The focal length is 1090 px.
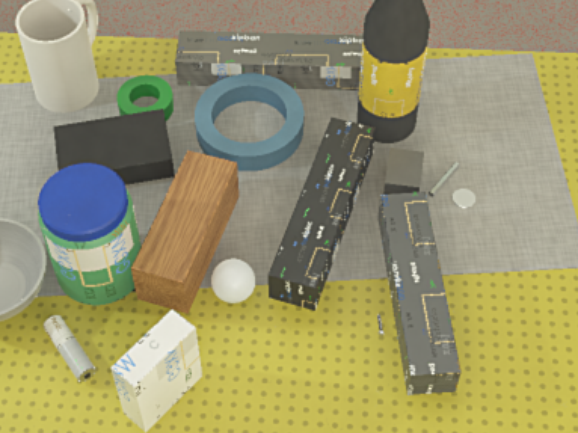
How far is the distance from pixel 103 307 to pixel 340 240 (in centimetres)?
22.9

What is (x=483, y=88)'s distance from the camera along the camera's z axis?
114.9cm

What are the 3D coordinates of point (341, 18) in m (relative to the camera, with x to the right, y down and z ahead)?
(0.100, -0.376, 2.094)

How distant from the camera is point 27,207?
3.481 feet

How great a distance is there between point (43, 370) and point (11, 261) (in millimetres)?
119

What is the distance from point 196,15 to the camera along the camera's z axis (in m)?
2.10

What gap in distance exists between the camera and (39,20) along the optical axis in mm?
1105

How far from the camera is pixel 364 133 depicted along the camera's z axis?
106.2 cm

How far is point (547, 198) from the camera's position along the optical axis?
1067 mm

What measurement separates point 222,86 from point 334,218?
209 millimetres

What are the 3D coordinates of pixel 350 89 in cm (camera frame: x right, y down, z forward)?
(6.4, -13.2, 114.7)

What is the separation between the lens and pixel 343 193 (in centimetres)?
102.0

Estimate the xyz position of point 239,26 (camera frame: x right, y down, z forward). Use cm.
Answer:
(-9.5, -36.2, 208.4)

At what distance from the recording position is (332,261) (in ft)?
3.34

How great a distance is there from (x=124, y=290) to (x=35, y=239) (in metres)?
0.10

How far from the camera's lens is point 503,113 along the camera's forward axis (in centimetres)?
112.9
